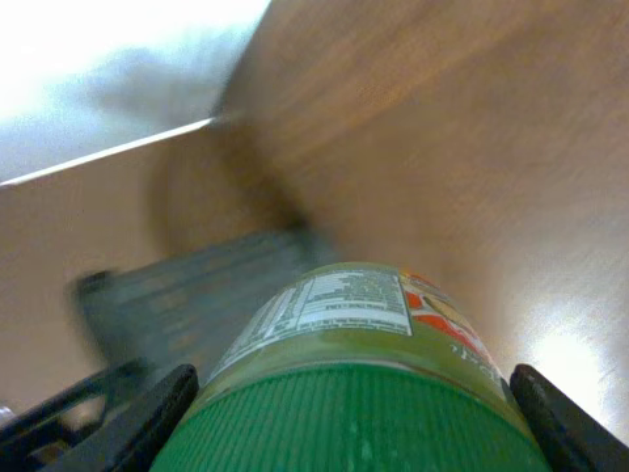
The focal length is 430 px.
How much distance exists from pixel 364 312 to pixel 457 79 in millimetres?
219

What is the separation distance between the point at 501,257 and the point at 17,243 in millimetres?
803

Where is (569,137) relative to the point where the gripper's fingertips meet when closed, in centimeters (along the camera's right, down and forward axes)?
(12.0, -8.5, 10.9)

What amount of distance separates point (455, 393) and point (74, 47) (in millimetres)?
474

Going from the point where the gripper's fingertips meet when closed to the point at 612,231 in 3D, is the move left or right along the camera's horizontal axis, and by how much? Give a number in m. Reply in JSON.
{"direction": "right", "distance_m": 0.143}

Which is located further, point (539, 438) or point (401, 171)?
point (401, 171)

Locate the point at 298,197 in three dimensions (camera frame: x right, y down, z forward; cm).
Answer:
(-2.0, -5.3, 58.5)

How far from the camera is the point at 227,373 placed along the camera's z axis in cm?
7.7

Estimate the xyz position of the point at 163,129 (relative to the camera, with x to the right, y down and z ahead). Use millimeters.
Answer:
(-286, -204, 840)

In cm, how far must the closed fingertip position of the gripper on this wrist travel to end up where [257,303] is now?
41.6

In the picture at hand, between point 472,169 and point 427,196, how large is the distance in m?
0.06

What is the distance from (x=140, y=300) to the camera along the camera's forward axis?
0.46 meters

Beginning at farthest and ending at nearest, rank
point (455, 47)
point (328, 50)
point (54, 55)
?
point (54, 55), point (328, 50), point (455, 47)

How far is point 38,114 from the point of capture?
21.98 inches

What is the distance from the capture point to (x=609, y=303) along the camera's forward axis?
21.9 cm

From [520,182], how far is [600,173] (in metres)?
0.05

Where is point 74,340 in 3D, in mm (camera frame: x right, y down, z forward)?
(-429, 187, 802)

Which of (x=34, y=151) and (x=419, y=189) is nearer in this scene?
(x=419, y=189)

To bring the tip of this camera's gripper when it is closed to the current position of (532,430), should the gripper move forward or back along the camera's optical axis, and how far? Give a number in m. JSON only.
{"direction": "back", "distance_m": 0.025}

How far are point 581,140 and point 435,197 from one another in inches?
5.04

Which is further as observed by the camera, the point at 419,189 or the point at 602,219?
the point at 419,189

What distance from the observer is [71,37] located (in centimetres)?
39.8

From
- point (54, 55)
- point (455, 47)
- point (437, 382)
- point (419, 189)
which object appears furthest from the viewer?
point (54, 55)

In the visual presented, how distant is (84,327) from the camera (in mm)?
442

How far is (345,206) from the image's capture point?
18.35 inches

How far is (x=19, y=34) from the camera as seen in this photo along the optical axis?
1.207 ft

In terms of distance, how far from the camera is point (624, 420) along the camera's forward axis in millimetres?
240
